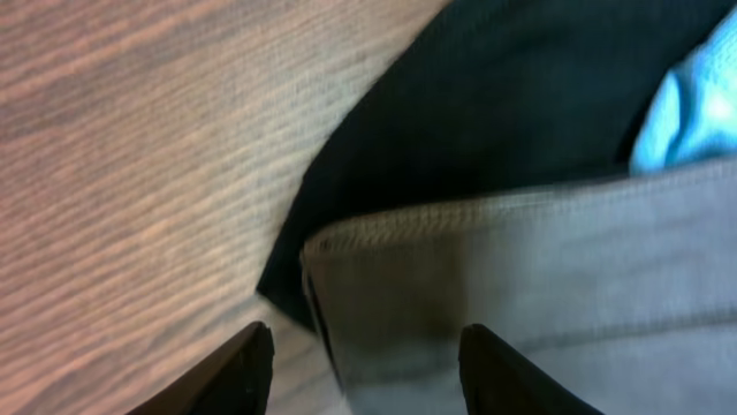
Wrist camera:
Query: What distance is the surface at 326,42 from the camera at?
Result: 0.13 m.
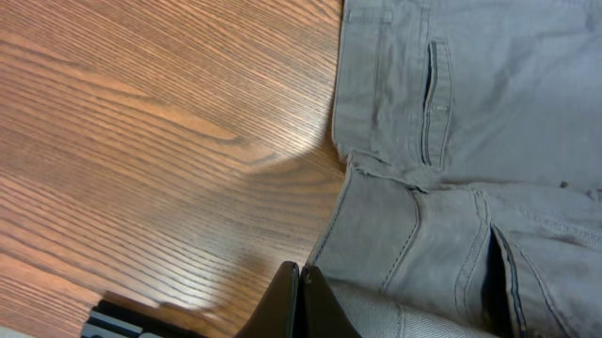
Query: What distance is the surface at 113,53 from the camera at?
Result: 0.29 m.
